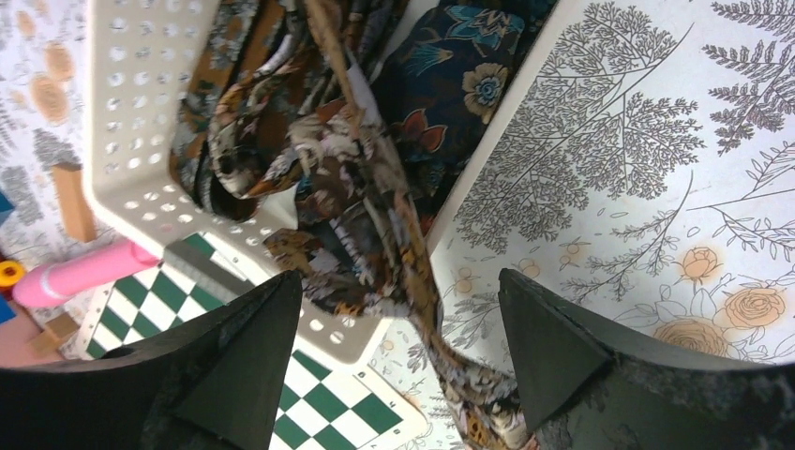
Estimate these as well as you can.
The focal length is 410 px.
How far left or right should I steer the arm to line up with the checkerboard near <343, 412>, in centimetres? Around 5.4 centimetres left.
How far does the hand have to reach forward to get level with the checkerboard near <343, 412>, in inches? 1.2 inches ahead.
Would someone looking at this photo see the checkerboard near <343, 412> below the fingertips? Yes.
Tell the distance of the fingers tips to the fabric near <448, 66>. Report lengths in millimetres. Roughly 91 millimetres.
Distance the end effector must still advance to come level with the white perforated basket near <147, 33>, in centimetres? It's 15.1 centimetres.
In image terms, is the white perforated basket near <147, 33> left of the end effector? Yes
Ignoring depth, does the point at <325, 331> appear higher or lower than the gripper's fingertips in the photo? The point at <325, 331> is lower in the photo.
